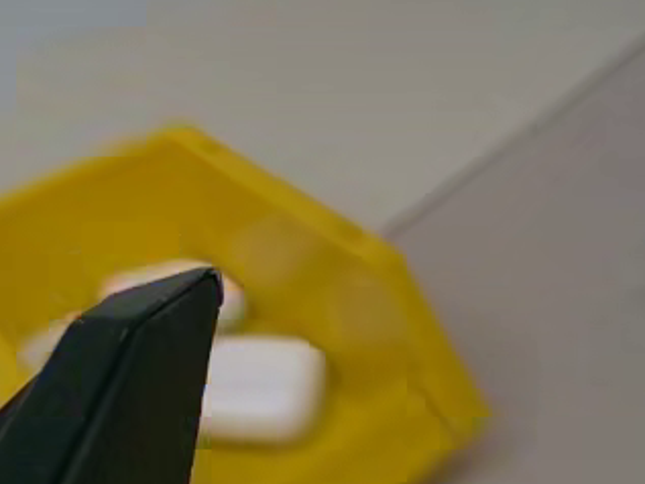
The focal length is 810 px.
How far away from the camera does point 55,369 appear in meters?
0.075

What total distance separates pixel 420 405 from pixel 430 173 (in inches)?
7.39

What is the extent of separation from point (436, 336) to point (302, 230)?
58 mm

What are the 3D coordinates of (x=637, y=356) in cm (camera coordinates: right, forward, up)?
(11.4, 28.0, -4.2)

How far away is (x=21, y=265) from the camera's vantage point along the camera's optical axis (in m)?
0.328

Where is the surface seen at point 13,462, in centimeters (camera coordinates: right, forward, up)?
(-2.4, 6.5, -1.7)

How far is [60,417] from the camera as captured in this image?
0.224ft

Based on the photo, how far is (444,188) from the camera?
1.294 feet

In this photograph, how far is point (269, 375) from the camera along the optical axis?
0.906 feet

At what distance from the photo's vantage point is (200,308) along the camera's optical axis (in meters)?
0.095

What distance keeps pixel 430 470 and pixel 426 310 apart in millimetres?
53

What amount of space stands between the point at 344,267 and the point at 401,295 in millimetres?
23

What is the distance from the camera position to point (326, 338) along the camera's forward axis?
0.915ft

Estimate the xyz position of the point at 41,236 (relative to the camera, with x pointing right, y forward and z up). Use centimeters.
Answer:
(-11.0, 33.1, 0.2)

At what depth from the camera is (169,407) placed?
0.083 m

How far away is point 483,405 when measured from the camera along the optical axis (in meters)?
0.246

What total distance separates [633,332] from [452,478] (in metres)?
0.098

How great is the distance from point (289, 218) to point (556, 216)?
0.151 meters
